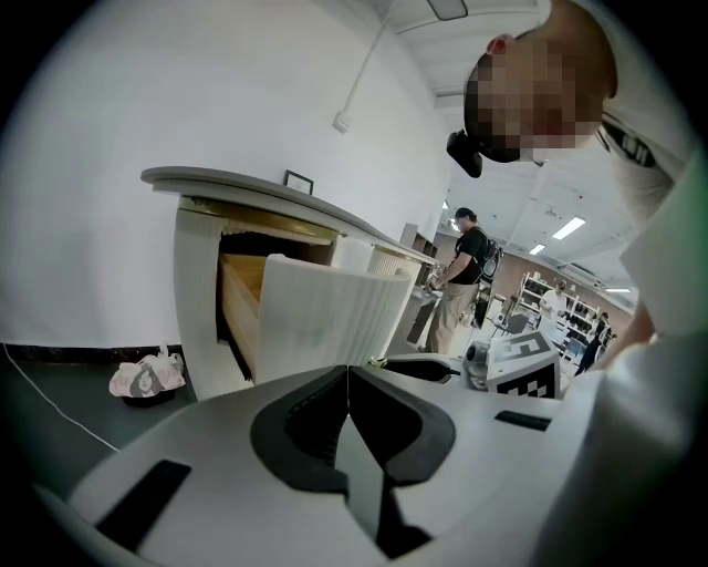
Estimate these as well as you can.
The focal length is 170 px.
> Compute the norm of the vector from pixel (476, 363) to pixel (449, 230).
[A] 6.48 m
[B] 12.83 m
[A] 6.48 m
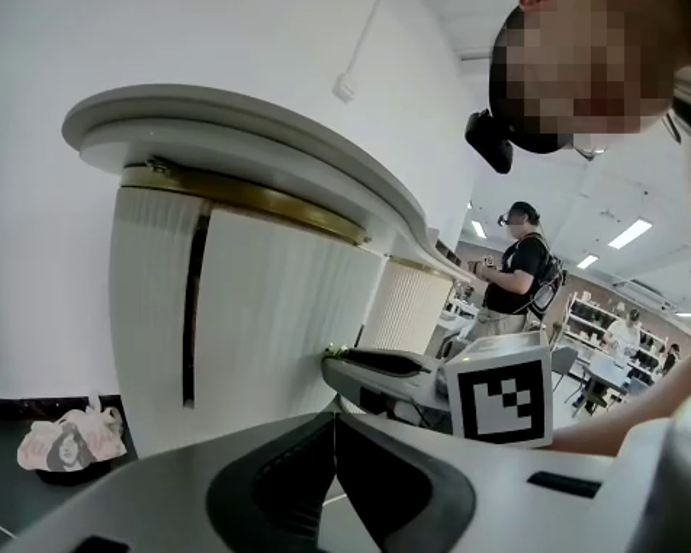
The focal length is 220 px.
> Compute the norm of the vector from pixel (482, 203) to pixel (365, 431).
[A] 5.36 m
[B] 3.36 m
[A] 5.36 m
